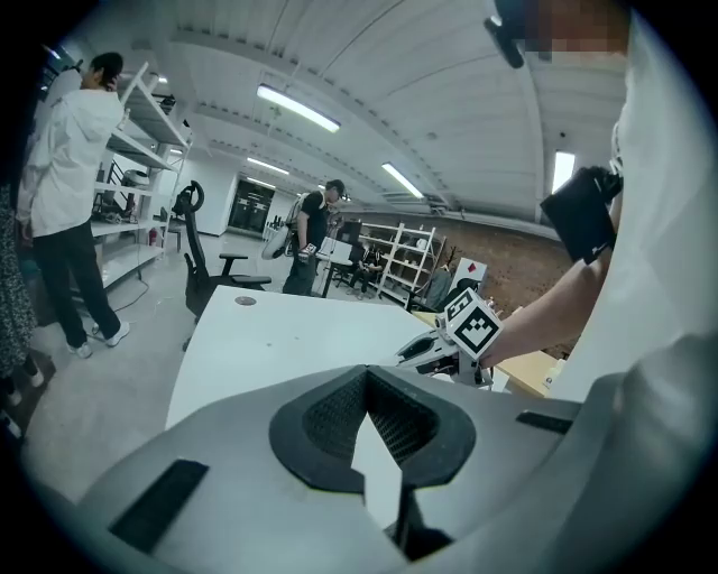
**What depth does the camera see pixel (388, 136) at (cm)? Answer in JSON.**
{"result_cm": 206.0}

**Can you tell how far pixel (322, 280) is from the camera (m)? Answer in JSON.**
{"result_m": 3.962}

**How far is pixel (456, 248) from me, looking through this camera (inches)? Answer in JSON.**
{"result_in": 148.0}

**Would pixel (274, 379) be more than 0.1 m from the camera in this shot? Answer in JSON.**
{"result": true}

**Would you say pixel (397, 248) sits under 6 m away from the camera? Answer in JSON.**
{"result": true}

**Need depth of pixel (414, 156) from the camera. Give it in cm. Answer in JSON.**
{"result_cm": 244.4}

